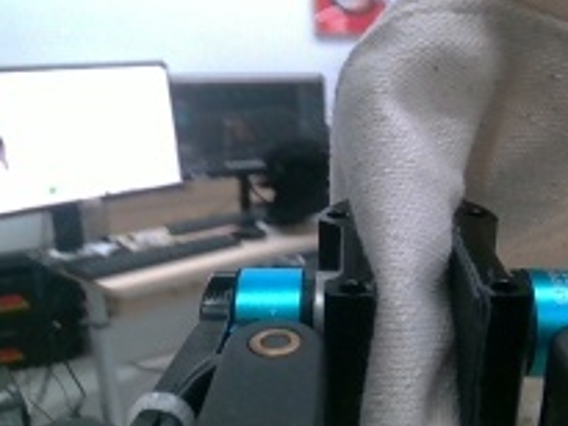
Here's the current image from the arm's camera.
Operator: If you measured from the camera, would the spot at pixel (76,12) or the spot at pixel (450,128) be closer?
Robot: spot at pixel (450,128)
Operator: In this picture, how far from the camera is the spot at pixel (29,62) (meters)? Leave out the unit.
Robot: 2.80
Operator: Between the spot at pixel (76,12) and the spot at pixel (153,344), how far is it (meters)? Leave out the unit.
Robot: 1.71
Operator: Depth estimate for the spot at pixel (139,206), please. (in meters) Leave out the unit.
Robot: 2.52
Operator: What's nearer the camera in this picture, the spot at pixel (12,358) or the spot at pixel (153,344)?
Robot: spot at pixel (153,344)
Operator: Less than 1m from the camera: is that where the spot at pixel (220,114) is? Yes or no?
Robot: no
